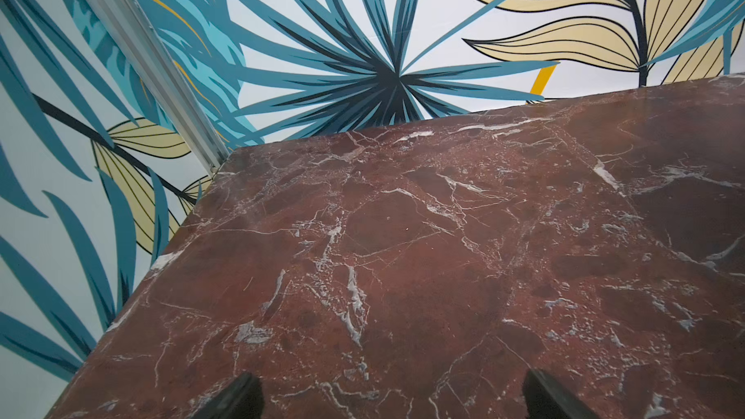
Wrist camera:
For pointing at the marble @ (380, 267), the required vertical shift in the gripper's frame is down.
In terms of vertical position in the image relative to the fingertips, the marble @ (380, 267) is further up.
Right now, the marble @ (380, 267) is 15 cm from the gripper tips.
